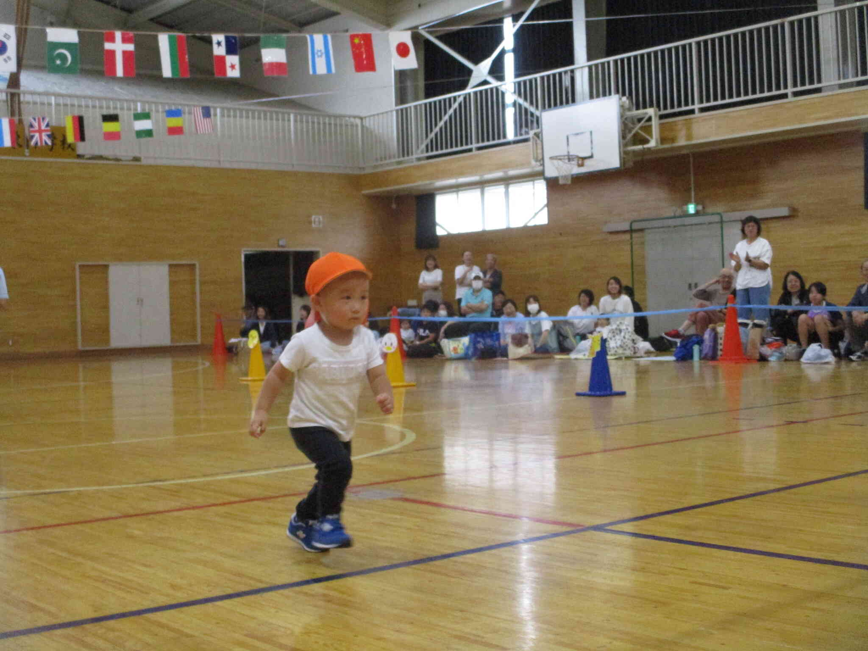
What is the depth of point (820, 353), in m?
11.430
